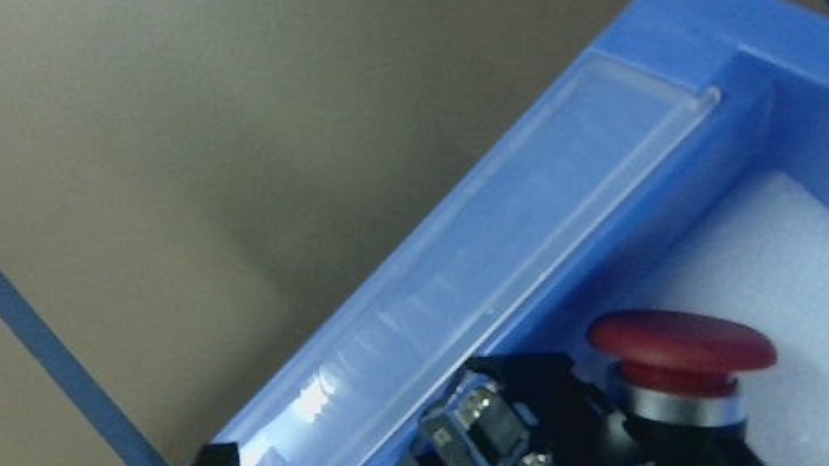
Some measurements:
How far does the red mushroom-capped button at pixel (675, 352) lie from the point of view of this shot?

Maybe 6.0 in.

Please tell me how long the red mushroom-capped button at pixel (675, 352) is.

It's about 1.4 in long.

